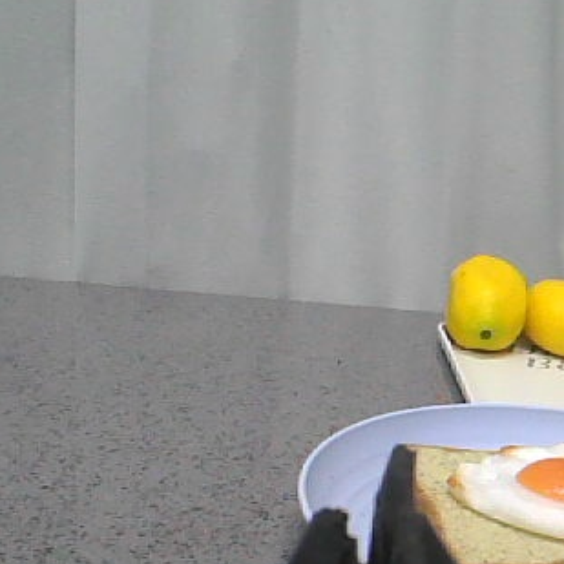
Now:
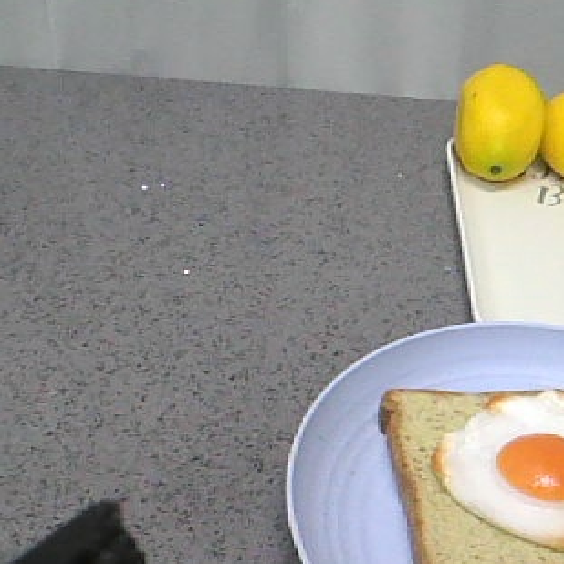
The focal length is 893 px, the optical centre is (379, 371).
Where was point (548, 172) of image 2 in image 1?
[534, 349]
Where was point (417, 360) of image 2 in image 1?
[425, 431]
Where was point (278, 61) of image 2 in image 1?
[280, 275]
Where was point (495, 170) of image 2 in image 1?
[485, 335]
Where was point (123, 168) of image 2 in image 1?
[132, 335]
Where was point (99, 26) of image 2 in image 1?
[119, 243]
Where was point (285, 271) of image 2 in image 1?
[288, 397]
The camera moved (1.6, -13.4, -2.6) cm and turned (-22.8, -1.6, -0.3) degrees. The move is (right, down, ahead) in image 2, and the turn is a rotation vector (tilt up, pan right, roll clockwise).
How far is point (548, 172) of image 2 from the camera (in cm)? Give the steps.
Same point in image 1: (534, 349)
Lens distortion: small
Corrected for the turn = (534, 349) rotated by (22.8, 1.6, 0.3) degrees = (578, -31)
Disparity in y = -31 - 172 = -203 px
Pixels from centre = -31 - 371 = -402 px
Depth = (focal length · move down - pixels from centre · move ahead) / disparity = (893 · (-13.4) - (-402) · (-2.6)) / (-203) = (-11966.2 - 1045.2) / (-203) = -13011.4 / (-203) = 64.1 cm
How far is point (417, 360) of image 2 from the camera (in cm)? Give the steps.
Same point in image 1: (425, 431)
Lens distortion: small
Corrected for the turn = (425, 431) rotated by (22.8, 1.6, 0.3) degrees = (454, 64)
Disparity in y = 64 - 360 = -296 px
Pixels from centre = 64 - 371 = -307 px
Depth = (focal length · move down - pixels from centre · move ahead) / disparity = (893 · (-13.4) - (-307) · (-2.6)) / (-296) = (-11966.2 - 798.2) / (-296) = -12764.4 / (-296) = 43.1 cm
